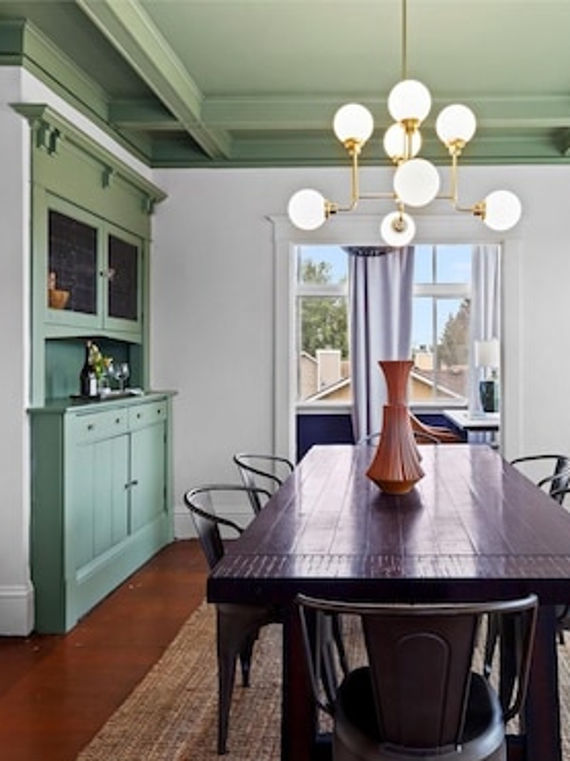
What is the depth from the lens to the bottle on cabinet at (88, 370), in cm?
419.5
